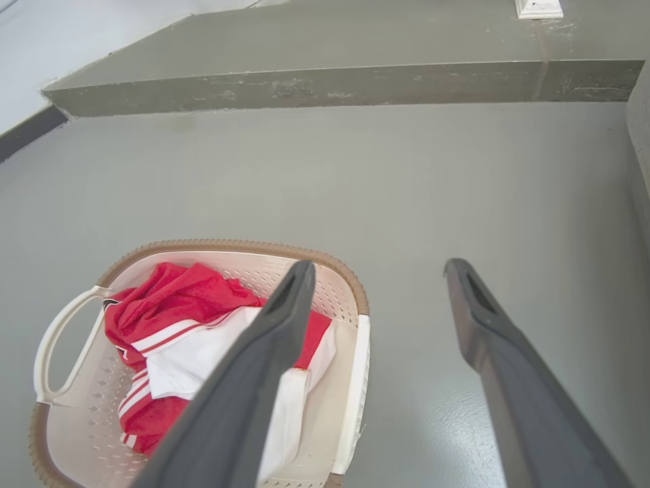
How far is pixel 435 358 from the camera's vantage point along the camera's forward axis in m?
0.37

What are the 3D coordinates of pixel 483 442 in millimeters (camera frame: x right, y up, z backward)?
(160, -202, -317)

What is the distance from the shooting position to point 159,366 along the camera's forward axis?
32.6 centimetres

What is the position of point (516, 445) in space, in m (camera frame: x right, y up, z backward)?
(0.035, -0.037, -0.057)

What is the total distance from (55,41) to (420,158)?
2.598ft

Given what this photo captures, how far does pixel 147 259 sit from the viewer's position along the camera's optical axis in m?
0.37

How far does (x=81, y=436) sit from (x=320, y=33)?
0.69 metres

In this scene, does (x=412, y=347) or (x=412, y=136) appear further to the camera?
(x=412, y=136)

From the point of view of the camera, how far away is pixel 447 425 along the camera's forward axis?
0.33 metres

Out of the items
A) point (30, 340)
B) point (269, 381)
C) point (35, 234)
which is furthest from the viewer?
point (35, 234)

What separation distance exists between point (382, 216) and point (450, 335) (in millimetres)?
192

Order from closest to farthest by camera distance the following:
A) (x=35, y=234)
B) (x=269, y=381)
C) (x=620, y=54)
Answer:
(x=269, y=381), (x=620, y=54), (x=35, y=234)

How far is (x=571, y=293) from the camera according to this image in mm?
357

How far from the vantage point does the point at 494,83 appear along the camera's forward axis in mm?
502

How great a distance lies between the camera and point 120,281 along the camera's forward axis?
1.205 feet

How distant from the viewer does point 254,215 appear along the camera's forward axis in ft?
1.79

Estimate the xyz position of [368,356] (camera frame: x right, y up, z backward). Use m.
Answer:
(0.034, -0.088, -0.258)

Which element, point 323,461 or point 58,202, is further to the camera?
point 58,202

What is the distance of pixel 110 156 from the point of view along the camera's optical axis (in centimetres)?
72.6

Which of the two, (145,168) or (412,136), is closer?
(412,136)

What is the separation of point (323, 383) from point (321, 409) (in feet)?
0.09

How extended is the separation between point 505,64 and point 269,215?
0.43m

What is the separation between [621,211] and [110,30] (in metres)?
1.02
